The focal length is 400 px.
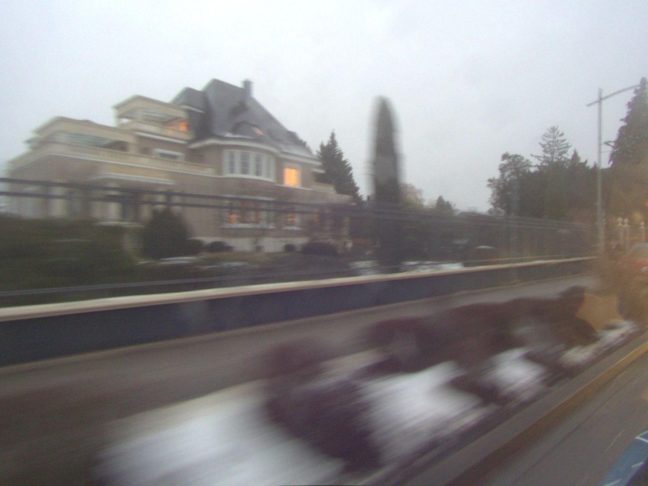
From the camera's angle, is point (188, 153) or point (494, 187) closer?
point (188, 153)

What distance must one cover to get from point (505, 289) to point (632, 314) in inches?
142

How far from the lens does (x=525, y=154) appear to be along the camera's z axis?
37572 millimetres

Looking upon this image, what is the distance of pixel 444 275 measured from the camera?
9917 mm

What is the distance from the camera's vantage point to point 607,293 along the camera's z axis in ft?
25.0

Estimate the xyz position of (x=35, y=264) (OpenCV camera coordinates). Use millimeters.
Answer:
(-4647, 333, 6497)

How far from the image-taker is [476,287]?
11019 mm

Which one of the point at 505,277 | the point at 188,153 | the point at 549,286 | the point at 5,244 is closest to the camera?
the point at 5,244

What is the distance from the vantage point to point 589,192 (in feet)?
104

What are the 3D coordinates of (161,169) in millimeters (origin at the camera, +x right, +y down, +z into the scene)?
(-9319, -4078, 23032)

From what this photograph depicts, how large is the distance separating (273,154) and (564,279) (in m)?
21.8

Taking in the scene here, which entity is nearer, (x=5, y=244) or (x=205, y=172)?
(x=5, y=244)

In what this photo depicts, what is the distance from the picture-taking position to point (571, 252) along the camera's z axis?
16.9m

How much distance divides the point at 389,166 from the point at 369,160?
61 cm

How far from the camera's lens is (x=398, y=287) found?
8723 mm

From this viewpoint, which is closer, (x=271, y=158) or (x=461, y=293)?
(x=461, y=293)

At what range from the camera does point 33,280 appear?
636 centimetres

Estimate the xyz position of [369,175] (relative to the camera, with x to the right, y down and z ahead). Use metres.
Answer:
(1.22, -1.71, 10.62)

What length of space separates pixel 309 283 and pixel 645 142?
41767 millimetres

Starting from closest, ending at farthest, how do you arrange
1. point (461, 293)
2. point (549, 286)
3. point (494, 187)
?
point (461, 293), point (549, 286), point (494, 187)

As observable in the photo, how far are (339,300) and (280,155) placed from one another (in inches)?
1011

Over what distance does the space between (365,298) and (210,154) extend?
75.2 feet

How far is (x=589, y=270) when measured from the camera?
25.2ft
